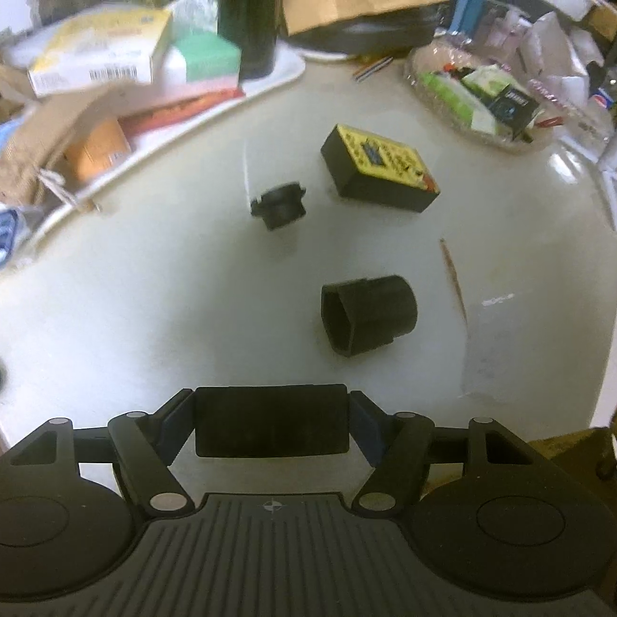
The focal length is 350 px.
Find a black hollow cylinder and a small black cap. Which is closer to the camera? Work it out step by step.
Black hollow cylinder: at (368, 313), depth: about 18.5 cm
Small black cap: at (279, 206), depth: about 22.4 cm
Comparison: 18.5 < 22.4
Closer to the camera: black hollow cylinder
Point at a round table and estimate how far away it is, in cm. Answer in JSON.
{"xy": [133, 294], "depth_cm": 22.7}
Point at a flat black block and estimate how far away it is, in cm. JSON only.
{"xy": [269, 419], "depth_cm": 13.0}
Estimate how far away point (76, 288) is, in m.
0.23
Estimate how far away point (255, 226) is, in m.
0.25
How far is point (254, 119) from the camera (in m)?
0.30
